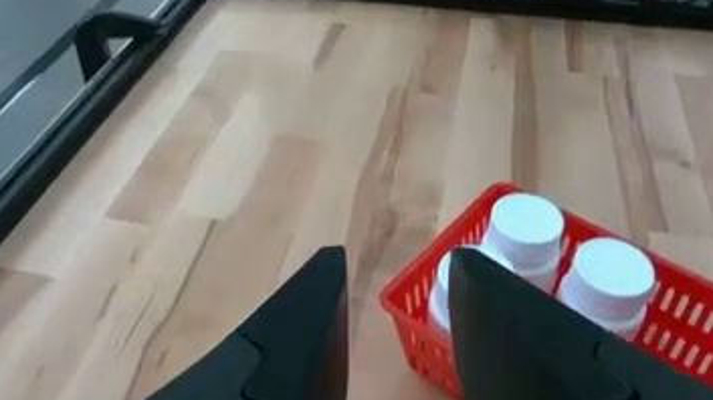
Assuming the camera doesn't move, which way should the white bottle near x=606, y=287 be pushed sideways so it sits in the horizontal centre of the image?
Answer: left
To align with the stationary gripper, must the red basket near x=709, y=334 move right?
Answer: no
